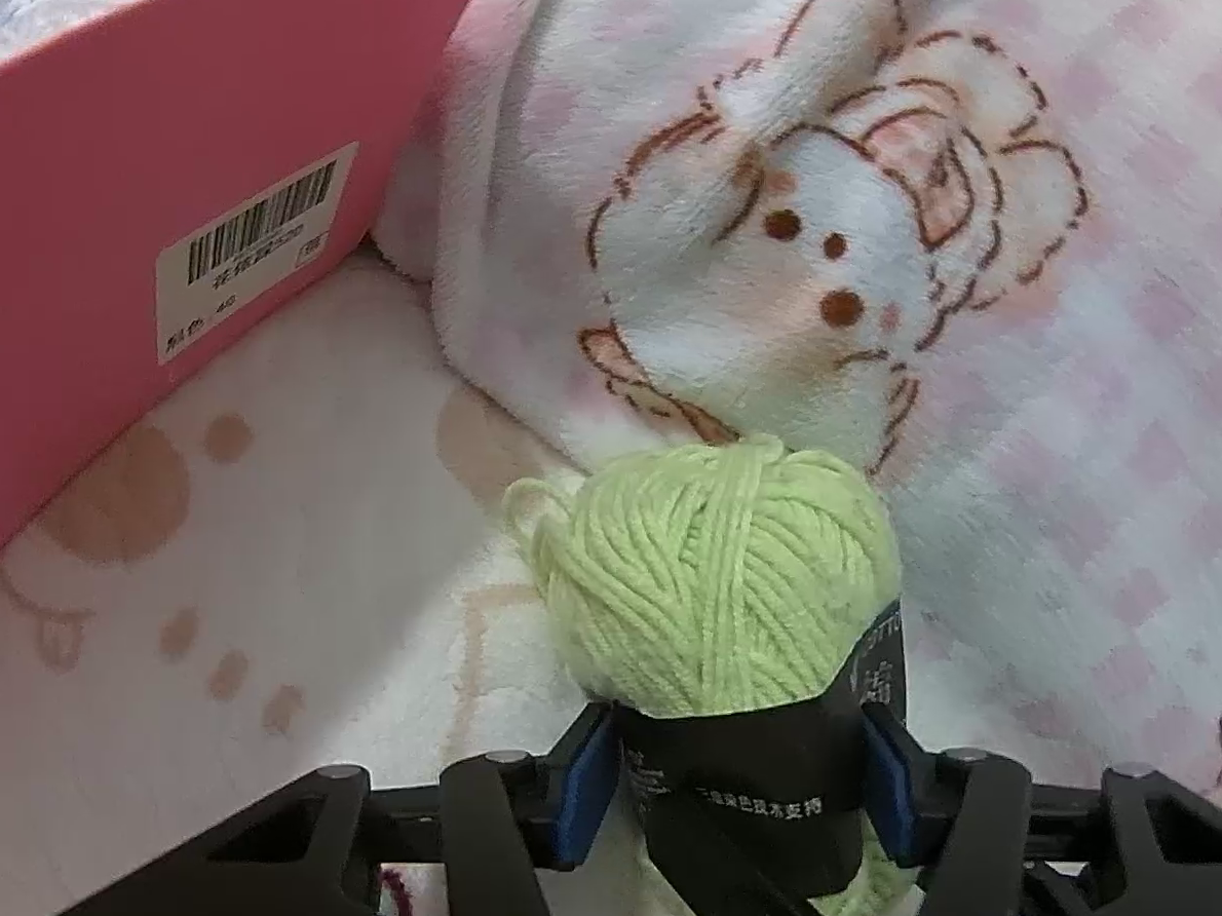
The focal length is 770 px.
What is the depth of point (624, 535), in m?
0.132
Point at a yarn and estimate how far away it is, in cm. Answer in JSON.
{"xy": [704, 579], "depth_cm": 12.6}
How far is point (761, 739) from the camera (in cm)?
12.1
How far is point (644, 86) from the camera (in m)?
0.144
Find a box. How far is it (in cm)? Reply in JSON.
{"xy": [111, 203], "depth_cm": 7.6}
